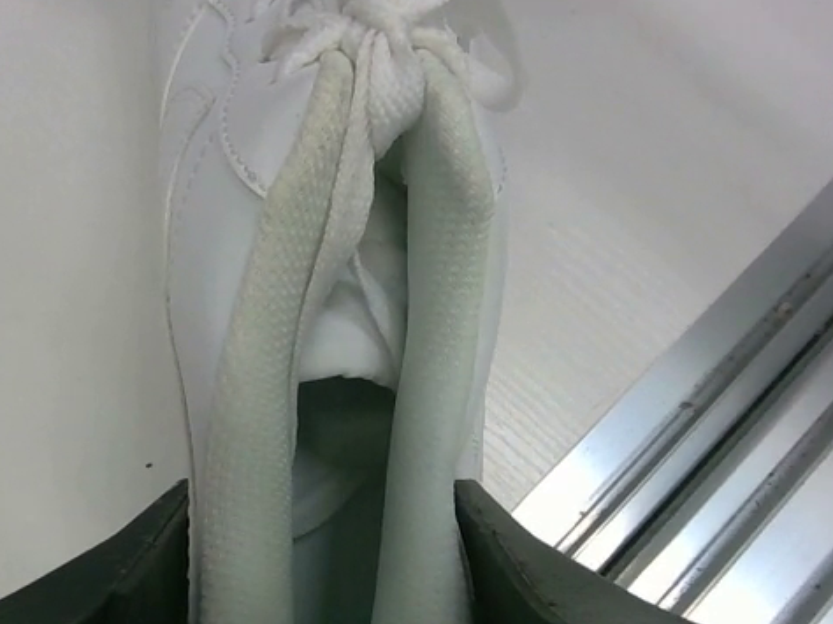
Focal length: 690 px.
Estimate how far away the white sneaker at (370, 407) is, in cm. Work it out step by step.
Physical span ≈ 5.2 cm
Edges: (186, 411), (481, 406)
Span in the image = √((481 − 186)² + (411 − 406)²) = 295 px
Depth = focal length × physical span ÷ span in the image = 690 × 5.2 ÷ 295 = 12.2 cm
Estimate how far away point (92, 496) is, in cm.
21.8
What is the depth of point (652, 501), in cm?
22.5
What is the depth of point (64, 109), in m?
0.25
